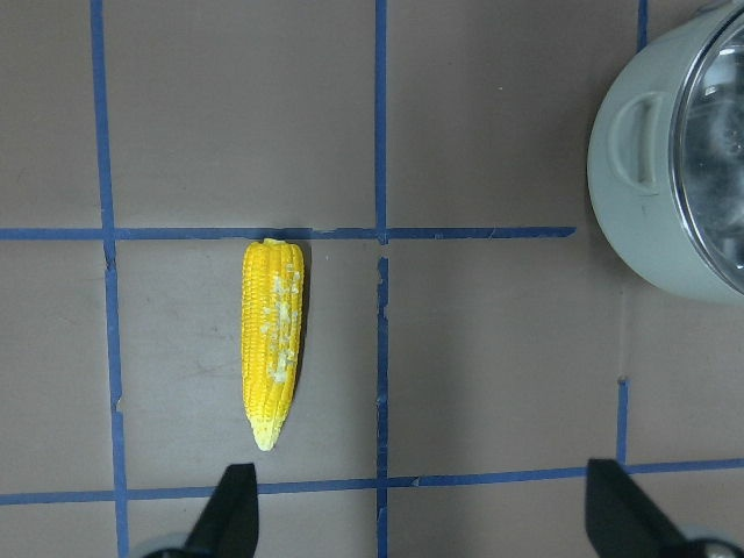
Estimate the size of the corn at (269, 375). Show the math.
Actual size ~ 18.9 cm
Edge pixels: (267, 450), (274, 240)
Size in pixels = sqrt((274 - 267)**2 + (450 - 240)**2) = 210 px
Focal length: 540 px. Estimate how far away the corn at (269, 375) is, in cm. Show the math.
Depth = focal length * actual size / size in pixels = 540 * 18.9 / 210 = 48.6 cm
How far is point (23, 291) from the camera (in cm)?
46.9
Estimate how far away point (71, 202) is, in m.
0.47
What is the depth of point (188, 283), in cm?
48.4
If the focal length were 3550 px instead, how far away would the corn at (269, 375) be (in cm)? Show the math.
Depth = focal length * actual size / size in pixels = 3550 * 18.9 / 210 = 319.5 cm
